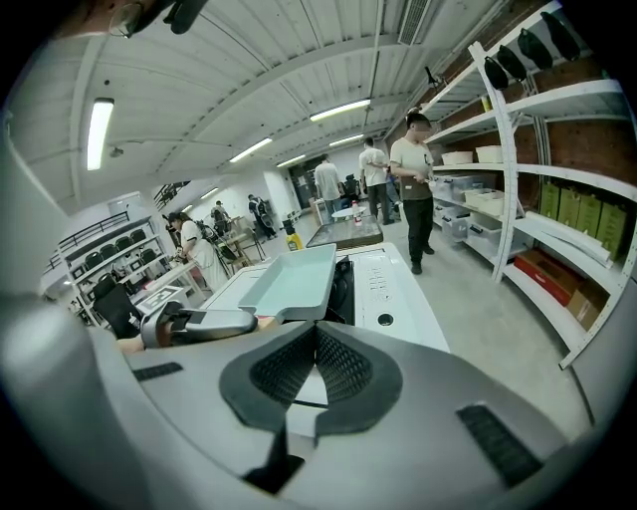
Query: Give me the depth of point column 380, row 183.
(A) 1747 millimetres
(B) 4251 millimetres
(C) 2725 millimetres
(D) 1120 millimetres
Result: C
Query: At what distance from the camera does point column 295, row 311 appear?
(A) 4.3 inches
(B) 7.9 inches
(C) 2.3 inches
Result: B
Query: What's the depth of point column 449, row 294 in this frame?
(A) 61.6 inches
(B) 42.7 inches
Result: B
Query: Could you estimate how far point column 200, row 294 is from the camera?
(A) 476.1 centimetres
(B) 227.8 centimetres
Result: B
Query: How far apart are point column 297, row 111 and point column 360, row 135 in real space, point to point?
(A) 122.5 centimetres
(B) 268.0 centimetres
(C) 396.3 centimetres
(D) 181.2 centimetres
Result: B
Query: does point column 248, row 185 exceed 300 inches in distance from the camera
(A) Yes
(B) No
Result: B
